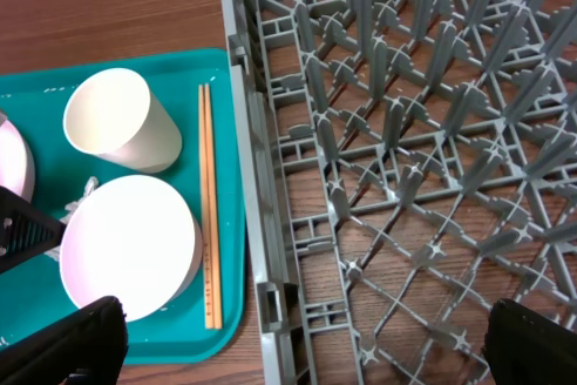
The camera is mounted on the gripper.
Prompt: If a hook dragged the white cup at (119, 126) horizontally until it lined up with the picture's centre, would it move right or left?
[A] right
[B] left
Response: [A]

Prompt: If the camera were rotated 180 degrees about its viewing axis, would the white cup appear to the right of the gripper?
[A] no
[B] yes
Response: [B]

